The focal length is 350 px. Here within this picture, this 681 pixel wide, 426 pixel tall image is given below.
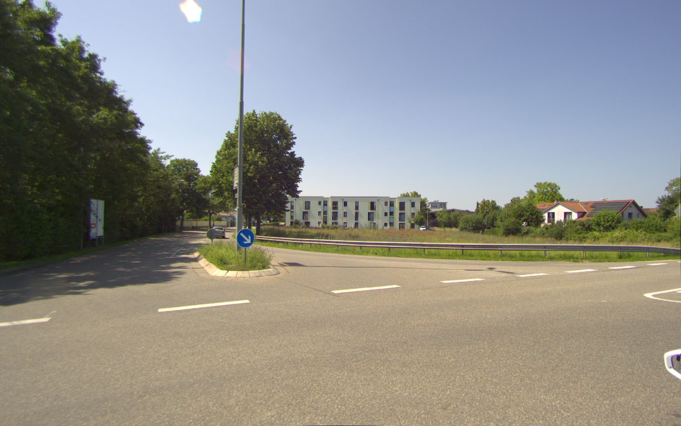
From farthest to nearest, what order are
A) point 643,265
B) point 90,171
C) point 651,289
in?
1. point 90,171
2. point 643,265
3. point 651,289

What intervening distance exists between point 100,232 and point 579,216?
70666 millimetres

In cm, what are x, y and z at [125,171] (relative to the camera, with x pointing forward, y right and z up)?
(2979, -1855, 362)

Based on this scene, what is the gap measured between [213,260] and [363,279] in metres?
5.17

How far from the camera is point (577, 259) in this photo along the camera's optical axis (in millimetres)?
15206

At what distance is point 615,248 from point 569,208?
5523cm

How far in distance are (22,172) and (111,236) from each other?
14316mm

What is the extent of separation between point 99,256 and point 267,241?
1572 cm

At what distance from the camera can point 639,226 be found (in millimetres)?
47158

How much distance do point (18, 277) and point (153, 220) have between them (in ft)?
133

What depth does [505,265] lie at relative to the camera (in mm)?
12846

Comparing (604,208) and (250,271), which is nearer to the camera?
(250,271)

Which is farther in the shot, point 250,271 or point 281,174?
point 281,174

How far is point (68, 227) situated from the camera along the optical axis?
19638 mm

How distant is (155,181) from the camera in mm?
39427

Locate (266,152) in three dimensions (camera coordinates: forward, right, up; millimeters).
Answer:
(39971, -8806, 6925)

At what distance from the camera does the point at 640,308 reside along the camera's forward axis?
19.9 ft

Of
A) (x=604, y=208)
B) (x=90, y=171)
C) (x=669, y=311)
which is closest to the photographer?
(x=669, y=311)

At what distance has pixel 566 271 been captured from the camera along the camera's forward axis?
11132 mm

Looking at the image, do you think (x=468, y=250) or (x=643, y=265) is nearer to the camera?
(x=643, y=265)

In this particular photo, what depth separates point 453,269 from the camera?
11293 mm

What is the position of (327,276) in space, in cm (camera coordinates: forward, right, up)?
(962, -42, -161)

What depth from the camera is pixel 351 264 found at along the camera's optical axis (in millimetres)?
12683
